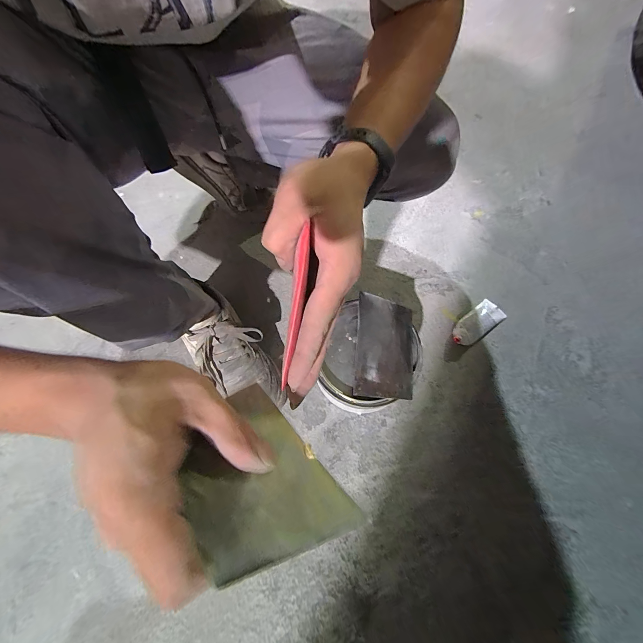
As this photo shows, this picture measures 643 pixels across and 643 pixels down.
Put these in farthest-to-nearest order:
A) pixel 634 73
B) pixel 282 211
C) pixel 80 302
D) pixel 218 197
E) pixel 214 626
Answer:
pixel 634 73 > pixel 218 197 > pixel 214 626 > pixel 80 302 > pixel 282 211

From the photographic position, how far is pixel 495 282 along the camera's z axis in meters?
0.533

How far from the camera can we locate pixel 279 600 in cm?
36.9

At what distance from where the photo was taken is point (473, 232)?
1.870ft

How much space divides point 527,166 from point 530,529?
68.1 centimetres

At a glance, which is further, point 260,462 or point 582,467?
point 582,467

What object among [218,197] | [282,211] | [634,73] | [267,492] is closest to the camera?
[267,492]

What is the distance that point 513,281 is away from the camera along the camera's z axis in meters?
0.530

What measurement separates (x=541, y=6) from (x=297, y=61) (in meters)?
1.120

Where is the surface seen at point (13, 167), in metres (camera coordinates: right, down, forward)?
(-0.167, -0.084, 0.154)

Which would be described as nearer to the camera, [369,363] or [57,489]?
[369,363]

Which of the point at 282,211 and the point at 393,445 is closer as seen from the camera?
the point at 282,211

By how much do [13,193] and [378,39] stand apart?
0.316m

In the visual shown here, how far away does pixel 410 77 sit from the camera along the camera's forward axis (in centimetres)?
24.8

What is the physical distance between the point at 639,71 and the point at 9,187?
121.8cm

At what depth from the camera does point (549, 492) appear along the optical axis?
0.405 metres

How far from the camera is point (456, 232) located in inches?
22.61

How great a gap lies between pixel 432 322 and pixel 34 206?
0.507 meters

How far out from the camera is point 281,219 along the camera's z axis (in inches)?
6.97

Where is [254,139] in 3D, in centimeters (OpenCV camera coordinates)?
(-8.4, -22.8, 35.5)

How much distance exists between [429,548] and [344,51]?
63.0 cm

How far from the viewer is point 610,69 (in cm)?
68.3

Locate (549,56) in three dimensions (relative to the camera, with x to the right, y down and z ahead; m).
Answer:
(0.601, -0.697, 0.747)
